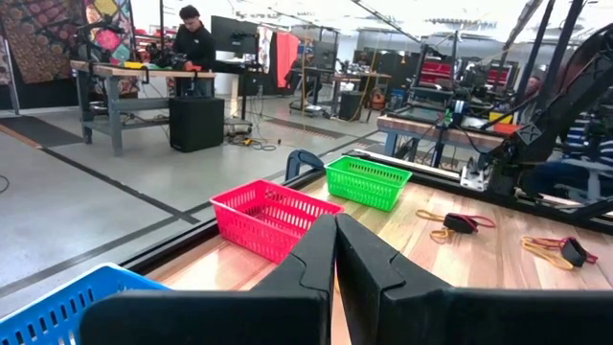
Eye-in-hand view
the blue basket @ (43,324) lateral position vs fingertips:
0.204 m left
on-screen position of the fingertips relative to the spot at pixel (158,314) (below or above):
above
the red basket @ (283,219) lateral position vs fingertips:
0.049 m left
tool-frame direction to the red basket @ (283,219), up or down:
down
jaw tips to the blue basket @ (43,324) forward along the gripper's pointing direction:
0.077 m
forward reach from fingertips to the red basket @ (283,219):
0.328 m
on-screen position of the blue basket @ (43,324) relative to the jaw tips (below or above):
below
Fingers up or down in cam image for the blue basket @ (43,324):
down
